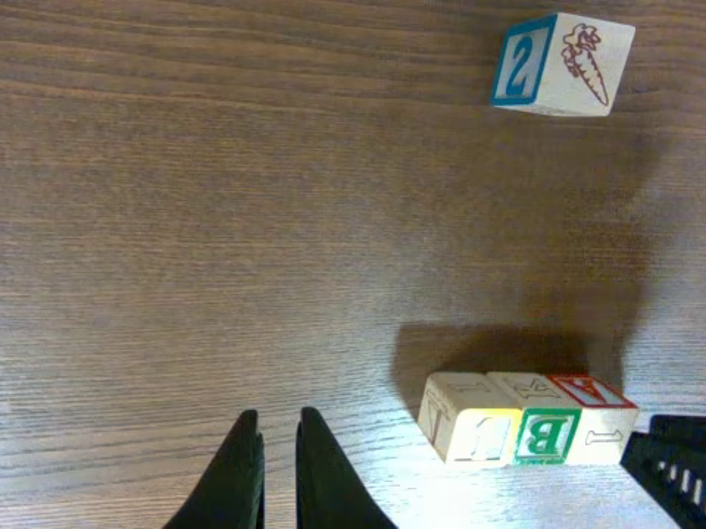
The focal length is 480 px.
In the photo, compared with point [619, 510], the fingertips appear higher.
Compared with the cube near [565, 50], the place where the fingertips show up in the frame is lower.
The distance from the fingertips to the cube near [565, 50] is 15.7 centimetres.
